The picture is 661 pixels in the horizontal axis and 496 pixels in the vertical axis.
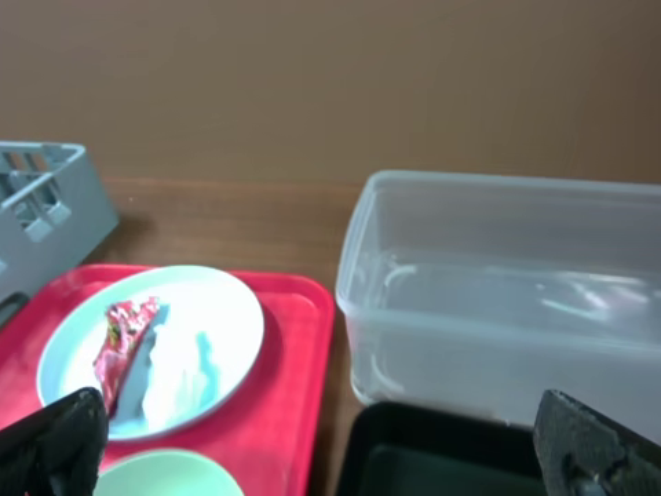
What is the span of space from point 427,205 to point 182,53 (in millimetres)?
353

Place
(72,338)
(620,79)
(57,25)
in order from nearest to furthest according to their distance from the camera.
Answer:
(72,338), (620,79), (57,25)

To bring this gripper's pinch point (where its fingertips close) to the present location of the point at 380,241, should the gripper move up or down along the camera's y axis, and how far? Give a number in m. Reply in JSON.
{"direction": "up", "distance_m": 0.041}

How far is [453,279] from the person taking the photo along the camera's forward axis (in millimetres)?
440

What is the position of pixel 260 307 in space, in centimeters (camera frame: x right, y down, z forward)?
(-6.1, 5.2, 39.1)

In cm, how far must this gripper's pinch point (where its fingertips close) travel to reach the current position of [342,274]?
20.6

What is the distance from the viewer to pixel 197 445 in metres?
0.32

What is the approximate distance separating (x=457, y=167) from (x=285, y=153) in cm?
22.3

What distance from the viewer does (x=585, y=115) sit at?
1.642 ft

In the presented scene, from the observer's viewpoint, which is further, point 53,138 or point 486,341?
point 53,138

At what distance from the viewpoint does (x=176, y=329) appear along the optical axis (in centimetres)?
39.8

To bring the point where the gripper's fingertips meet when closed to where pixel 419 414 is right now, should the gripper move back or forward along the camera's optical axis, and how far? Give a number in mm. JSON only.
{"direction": "forward", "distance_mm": 195}

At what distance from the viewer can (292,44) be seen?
0.51m

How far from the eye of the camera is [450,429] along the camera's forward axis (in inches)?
11.34

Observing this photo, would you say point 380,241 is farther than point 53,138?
No

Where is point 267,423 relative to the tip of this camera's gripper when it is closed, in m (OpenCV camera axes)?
(-0.044, 0.095, 0.235)

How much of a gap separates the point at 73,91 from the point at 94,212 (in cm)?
19.9

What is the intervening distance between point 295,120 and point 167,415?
377 mm

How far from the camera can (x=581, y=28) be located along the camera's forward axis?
0.45 metres

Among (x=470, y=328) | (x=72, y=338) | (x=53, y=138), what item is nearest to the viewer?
(x=470, y=328)

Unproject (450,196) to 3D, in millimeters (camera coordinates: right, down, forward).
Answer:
(108, -46, 401)

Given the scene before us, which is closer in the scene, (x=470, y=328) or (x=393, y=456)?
(x=470, y=328)

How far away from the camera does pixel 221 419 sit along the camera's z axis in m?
0.33

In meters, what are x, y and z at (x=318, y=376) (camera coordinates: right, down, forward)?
(-0.009, 0.100, 0.348)

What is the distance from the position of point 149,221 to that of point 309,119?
9.43 inches

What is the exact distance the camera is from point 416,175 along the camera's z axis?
39.8 cm

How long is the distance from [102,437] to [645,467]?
9.8 centimetres
